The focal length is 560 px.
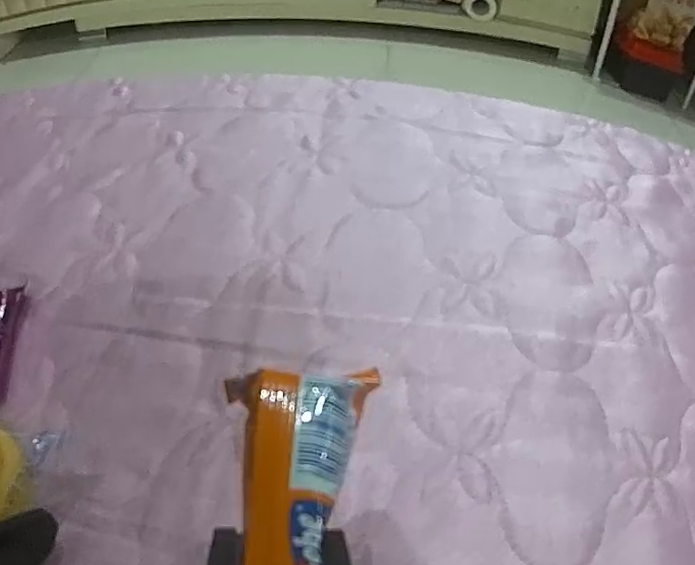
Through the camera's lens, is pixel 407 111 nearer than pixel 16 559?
No

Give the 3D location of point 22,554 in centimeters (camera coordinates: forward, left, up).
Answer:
(10.6, 7.9, -6.3)

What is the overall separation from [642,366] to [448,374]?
0.276ft

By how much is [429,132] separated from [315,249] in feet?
0.357

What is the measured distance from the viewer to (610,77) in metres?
1.355

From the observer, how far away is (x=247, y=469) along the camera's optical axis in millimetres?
106

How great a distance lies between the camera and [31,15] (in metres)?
1.311

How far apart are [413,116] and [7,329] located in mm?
228

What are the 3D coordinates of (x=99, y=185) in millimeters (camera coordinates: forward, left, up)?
(253, 119, 52)

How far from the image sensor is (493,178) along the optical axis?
10.47 inches

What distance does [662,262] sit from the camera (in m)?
0.240

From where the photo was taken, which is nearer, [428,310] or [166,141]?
[428,310]

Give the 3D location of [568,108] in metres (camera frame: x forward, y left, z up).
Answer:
(1.213, -0.524, 0.430)

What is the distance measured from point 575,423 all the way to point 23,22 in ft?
5.721

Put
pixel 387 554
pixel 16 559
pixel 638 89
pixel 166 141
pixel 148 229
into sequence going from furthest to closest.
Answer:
pixel 638 89 > pixel 166 141 > pixel 148 229 > pixel 387 554 > pixel 16 559

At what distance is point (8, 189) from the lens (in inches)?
10.00

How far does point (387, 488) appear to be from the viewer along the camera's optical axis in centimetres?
16.2

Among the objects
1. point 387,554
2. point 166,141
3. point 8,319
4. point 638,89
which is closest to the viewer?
point 387,554

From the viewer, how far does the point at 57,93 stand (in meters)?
0.321

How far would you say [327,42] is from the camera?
132.9 cm

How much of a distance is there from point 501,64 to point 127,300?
4.415 ft

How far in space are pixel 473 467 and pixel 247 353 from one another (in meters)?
0.086
